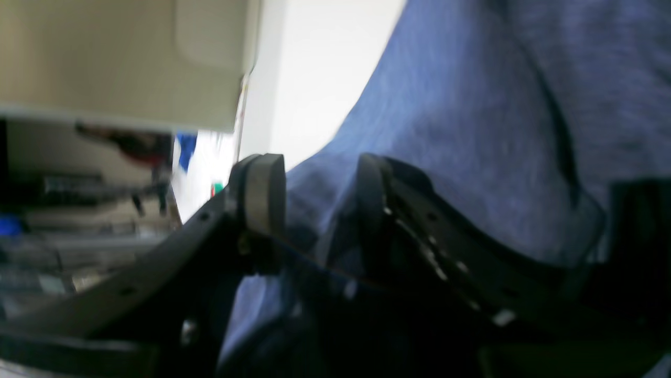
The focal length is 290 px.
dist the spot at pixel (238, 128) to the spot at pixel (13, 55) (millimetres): 270
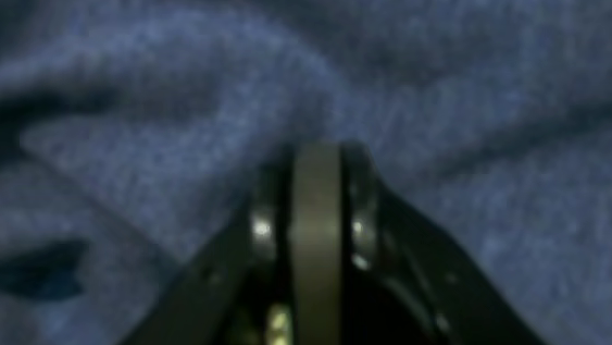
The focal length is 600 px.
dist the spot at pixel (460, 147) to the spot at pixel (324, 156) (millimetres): 28
